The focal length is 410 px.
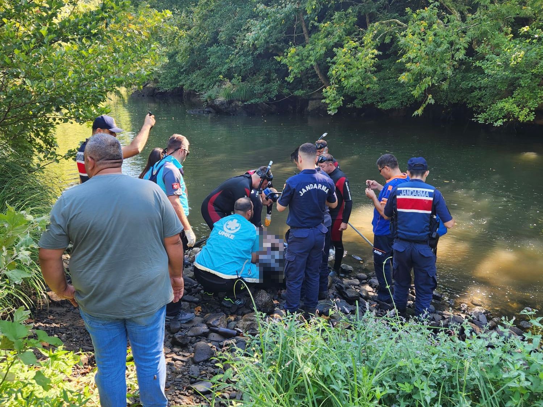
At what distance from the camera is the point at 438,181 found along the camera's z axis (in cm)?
1120

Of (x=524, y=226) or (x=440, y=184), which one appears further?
(x=440, y=184)

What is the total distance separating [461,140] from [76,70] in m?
15.6

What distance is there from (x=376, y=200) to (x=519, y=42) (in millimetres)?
10768

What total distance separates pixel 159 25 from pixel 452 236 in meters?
6.23

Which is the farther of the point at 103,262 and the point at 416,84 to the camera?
the point at 416,84

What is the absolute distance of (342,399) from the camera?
7.22 ft

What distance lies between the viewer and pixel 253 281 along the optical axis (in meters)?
4.77

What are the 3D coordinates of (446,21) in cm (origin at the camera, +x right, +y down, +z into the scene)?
(637, -662, 1477)

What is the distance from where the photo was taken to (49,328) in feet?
12.8

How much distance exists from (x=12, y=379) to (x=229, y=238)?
8.46ft

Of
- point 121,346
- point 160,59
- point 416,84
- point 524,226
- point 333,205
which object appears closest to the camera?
point 121,346

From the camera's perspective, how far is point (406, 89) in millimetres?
18141

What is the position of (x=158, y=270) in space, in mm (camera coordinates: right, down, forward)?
(-730, 435, 2635)

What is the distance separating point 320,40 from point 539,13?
27.7ft

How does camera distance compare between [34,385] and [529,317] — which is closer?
[34,385]

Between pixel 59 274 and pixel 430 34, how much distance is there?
45.9 ft

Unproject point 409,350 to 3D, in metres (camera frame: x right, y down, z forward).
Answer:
(0.81, 0.87, 2.41)

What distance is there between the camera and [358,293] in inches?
215

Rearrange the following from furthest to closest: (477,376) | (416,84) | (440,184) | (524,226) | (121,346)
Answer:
(416,84) → (440,184) → (524,226) → (121,346) → (477,376)

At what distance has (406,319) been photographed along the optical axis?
4828 mm

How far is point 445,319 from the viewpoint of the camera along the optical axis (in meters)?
4.95

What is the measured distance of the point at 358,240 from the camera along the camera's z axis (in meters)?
7.62
